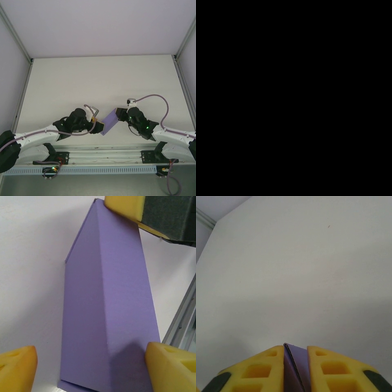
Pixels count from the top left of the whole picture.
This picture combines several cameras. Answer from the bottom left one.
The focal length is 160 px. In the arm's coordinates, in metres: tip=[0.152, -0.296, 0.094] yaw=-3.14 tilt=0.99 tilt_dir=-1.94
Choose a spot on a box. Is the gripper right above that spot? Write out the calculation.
Box: pixel (107, 310)
Going straight down, the gripper lands at: (45, 359)
Gap right in the picture ≈ 0.008 m
Gap up in the picture ≈ 0.025 m
Picture right, in the arm's axes = (cos(yaw), sin(yaw)) = (cos(-3.14), sin(-3.14)) = (-1.000, -0.002)
Picture up, in the arm's axes = (-sin(yaw), cos(yaw)) = (0.002, -1.000)
Move = gap right × picture right + gap up × picture up = 0.008 × (-1.000, -0.002) + 0.025 × (0.002, -1.000) = (-0.008, -0.025) m
Goal = tip + move = (0.152, -0.296) + (-0.008, -0.025) = (0.144, -0.321) m
Length of the move = √((-0.008)² + (-0.025)²) = 0.026 m
Lined up (within 0.02 m)? 0.026 ≥ 0.02, so no
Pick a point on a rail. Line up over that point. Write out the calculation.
Rail: pixel (190, 318)
Going straight down, the gripper lands at: (45, 359)
Gap right in the picture ≈ 0.265 m
Gap up in the picture ≈ 0.078 m
Picture right, in the arm's axes = (cos(yaw), sin(yaw)) = (cos(-3.14), sin(-3.14)) = (-1.000, -0.002)
Picture up, in the arm's axes = (-sin(yaw), cos(yaw)) = (0.002, -1.000)
Move = gap right × picture right + gap up × picture up = 0.265 × (-1.000, -0.002) + 0.078 × (0.002, -1.000) = (-0.265, -0.079) m
Goal = tip + move = (0.152, -0.296) + (-0.265, -0.079) = (-0.113, -0.375) m
Length of the move = √((-0.265)² + (-0.079)²) = 0.277 m
Lined up before the move (within 0.02 m)? 0.277 ≥ 0.02, so no
